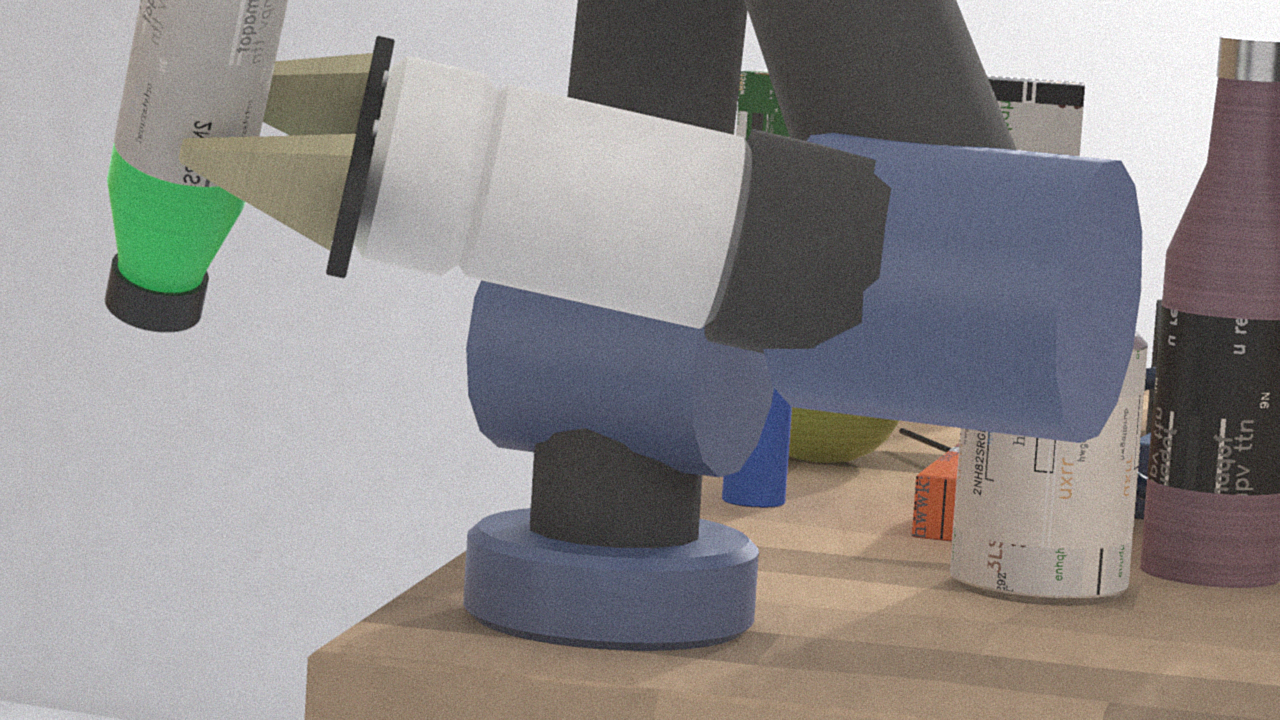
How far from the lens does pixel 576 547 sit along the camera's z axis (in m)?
1.408

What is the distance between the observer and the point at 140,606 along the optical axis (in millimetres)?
4650

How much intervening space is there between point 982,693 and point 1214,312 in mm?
285

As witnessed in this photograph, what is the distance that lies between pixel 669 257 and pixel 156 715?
3633mm

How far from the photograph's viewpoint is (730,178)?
111.0 cm

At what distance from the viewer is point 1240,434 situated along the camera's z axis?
1.587 m

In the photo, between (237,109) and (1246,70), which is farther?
(1246,70)

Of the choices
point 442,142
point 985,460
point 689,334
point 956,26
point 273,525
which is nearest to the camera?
point 442,142

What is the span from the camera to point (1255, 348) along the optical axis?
1.583 metres

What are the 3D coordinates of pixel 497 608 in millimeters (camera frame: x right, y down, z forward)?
(-53, 93, 1411)

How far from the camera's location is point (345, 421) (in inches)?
178.18

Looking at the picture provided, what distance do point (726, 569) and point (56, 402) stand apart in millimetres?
3336

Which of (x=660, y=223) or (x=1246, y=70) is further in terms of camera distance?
(x=1246, y=70)

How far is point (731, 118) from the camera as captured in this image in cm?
142.2

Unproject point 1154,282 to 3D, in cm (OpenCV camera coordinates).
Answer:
(56.9, -8.6, 416.5)

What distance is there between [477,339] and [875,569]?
10.08 inches

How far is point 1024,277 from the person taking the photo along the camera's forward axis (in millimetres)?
1090
